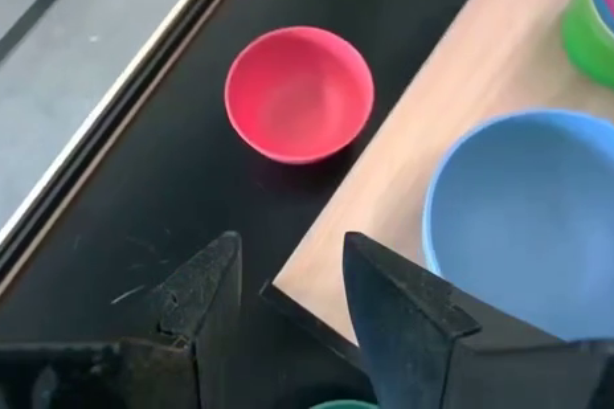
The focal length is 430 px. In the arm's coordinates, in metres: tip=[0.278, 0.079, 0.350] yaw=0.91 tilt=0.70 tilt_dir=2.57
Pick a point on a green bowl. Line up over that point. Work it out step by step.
Green bowl: pixel (592, 40)
Where the gripper would land: (292, 300)
Error right in the image ≈ 0.225 m
Error up in the image ≈ 0.178 m
Image right, in the arm's axes = (cos(yaw), sin(yaw)) = (cos(0.91), sin(0.91)) = (0.614, 0.790)
Image up, in the arm's axes = (-sin(yaw), cos(yaw)) = (-0.790, 0.614)
Move = error right × image right + error up × image up = 0.225 × (0.614, 0.790) + 0.178 × (-0.790, 0.614) = (-0.002, 0.287) m
New position = tip + move = (0.278, 0.079) + (-0.002, 0.287) = (0.276, 0.366) m
Length of the move = √((-0.002)² + 0.287²) = 0.287 m
Lined up to begin with (within 0.02 m)? 0.287 ≥ 0.02, so no
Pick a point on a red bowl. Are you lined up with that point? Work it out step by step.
Red bowl: pixel (299, 90)
Where the gripper would land: (292, 300)
Error right in the image ≈ 0.017 m
Error up in the image ≈ 0.244 m
Image right, in the arm's axes = (cos(yaw), sin(yaw)) = (cos(0.91), sin(0.91)) = (0.614, 0.790)
Image up, in the arm's axes = (-sin(yaw), cos(yaw)) = (-0.790, 0.614)
Move = error right × image right + error up × image up = 0.017 × (0.614, 0.790) + 0.244 × (-0.790, 0.614) = (-0.182, 0.163) m
New position = tip + move = (0.278, 0.079) + (-0.182, 0.163) = (0.096, 0.242) m
Length of the move = √((-0.182)² + 0.163²) = 0.244 m
Lined up (within 0.02 m)? 0.244 ≥ 0.02, so no
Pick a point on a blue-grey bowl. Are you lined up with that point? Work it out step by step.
Blue-grey bowl: pixel (555, 219)
Where the gripper would land: (292, 300)
Error right in the image ≈ 0.179 m
Error up in the image ≈ 0.050 m
Image right, in the arm's axes = (cos(yaw), sin(yaw)) = (cos(0.91), sin(0.91)) = (0.614, 0.790)
Image up, in the arm's axes = (-sin(yaw), cos(yaw)) = (-0.790, 0.614)
Move = error right × image right + error up × image up = 0.179 × (0.614, 0.790) + 0.050 × (-0.790, 0.614) = (0.070, 0.172) m
New position = tip + move = (0.278, 0.079) + (0.070, 0.172) = (0.348, 0.251) m
Length of the move = √(0.070² + 0.172²) = 0.186 m
Lined up (within 0.02 m)? 0.186 ≥ 0.02, so no
